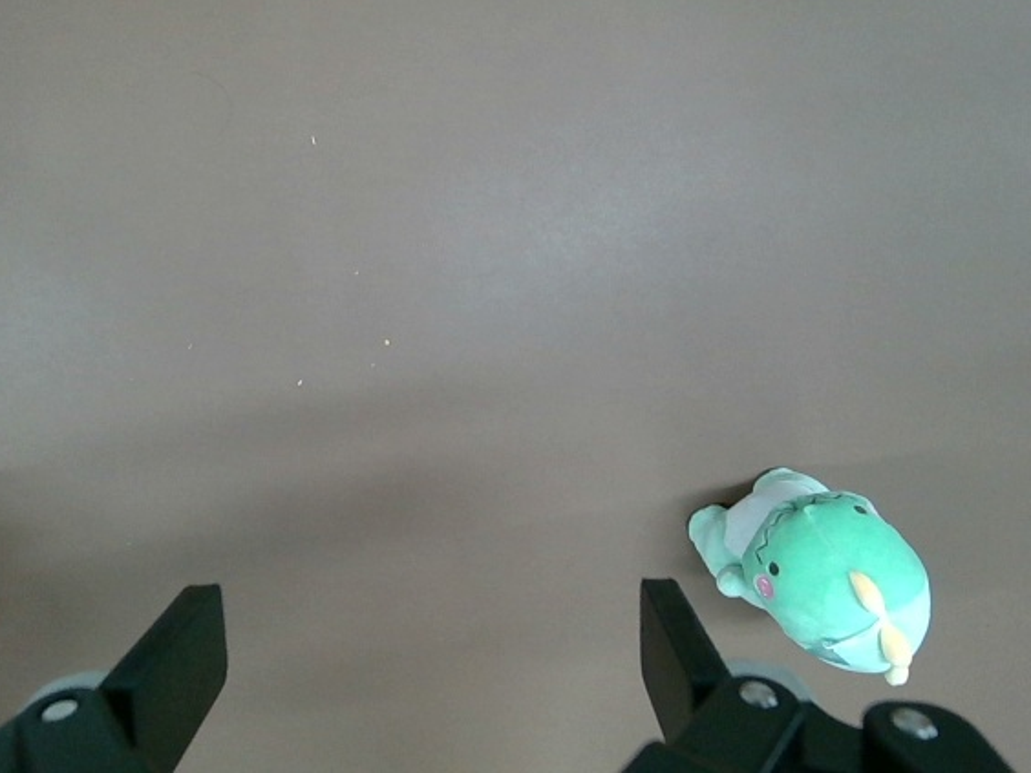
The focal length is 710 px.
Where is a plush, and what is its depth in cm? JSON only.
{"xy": [801, 549], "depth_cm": 44.1}
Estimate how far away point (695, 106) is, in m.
0.582
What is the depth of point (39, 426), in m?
0.601
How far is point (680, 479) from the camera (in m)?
0.603
